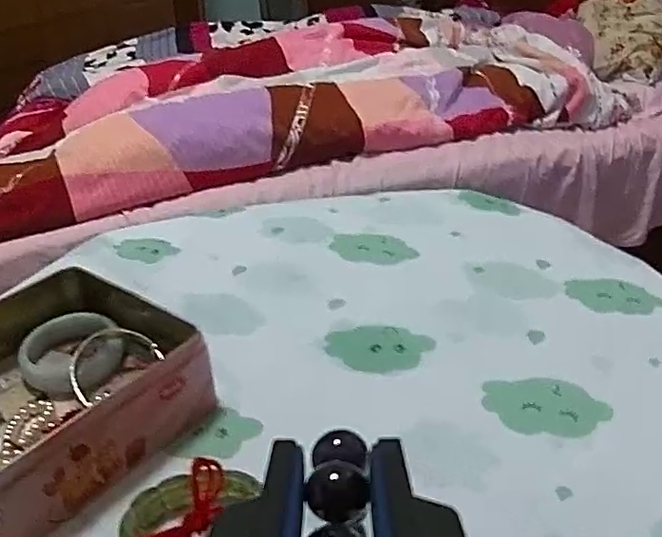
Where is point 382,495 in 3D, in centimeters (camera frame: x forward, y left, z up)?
(9.8, -0.9, -4.0)

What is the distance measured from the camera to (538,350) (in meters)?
0.32

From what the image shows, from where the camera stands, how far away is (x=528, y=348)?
1.074 ft

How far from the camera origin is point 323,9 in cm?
325.8

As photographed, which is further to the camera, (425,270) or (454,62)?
(454,62)

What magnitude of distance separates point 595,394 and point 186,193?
0.82 metres

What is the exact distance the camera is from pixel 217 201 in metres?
0.97

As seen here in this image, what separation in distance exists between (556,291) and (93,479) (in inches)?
12.01

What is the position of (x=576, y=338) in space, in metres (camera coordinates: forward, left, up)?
(0.329, -0.149, -0.040)

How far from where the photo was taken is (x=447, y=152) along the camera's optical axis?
3.693 ft

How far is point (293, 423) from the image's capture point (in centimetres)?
29.5

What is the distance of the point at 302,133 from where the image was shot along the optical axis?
105.3 cm

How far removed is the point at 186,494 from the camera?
24.5cm

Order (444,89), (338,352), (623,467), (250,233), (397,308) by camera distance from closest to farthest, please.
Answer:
(623,467), (338,352), (397,308), (250,233), (444,89)

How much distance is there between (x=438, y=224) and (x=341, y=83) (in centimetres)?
79.5

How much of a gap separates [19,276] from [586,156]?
114.9cm

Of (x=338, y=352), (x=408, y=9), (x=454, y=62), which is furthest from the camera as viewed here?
(x=408, y=9)

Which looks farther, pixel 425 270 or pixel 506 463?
pixel 425 270

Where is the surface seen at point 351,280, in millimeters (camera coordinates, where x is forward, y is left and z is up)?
(413, -15, -8)

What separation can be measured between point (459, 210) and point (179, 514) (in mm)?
341

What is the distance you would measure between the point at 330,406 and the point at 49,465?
0.483 ft

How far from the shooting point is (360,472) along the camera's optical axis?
0.11 metres
